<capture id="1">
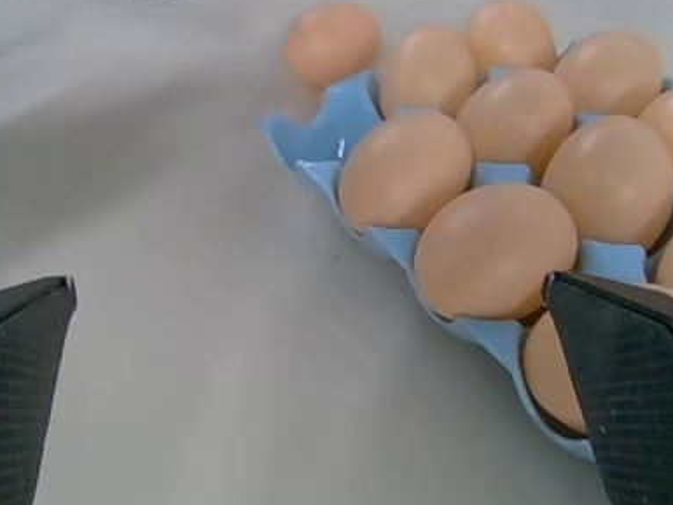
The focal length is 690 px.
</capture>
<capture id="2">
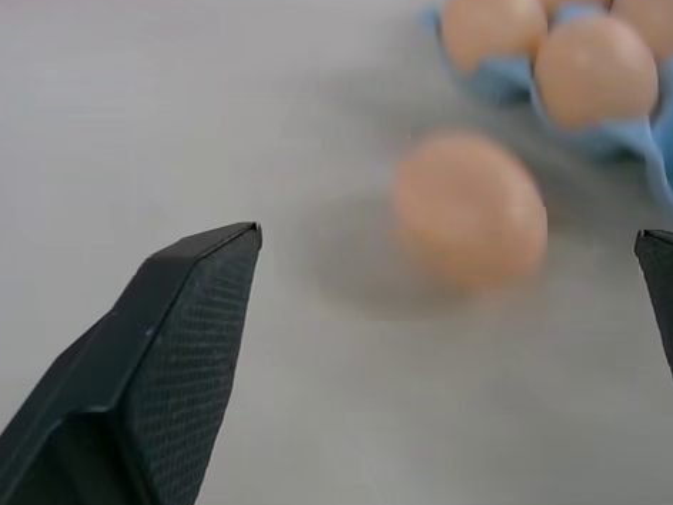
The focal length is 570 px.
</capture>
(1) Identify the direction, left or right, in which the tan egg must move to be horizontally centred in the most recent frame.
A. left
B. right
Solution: A. left
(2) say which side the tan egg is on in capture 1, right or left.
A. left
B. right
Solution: B. right
